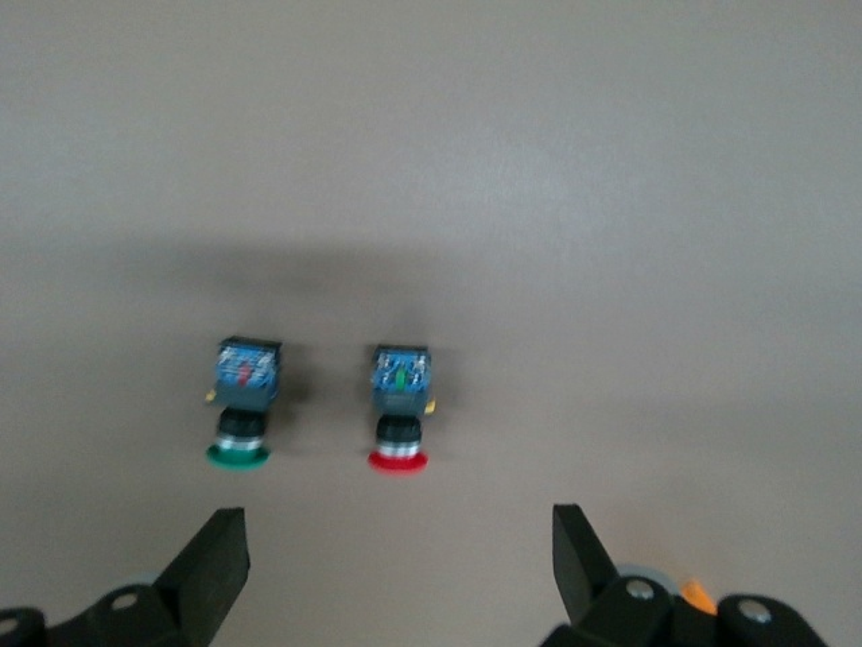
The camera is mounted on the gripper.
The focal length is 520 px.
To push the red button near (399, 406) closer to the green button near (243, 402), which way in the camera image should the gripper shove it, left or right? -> Left
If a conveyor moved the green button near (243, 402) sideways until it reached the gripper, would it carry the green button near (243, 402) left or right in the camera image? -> Right
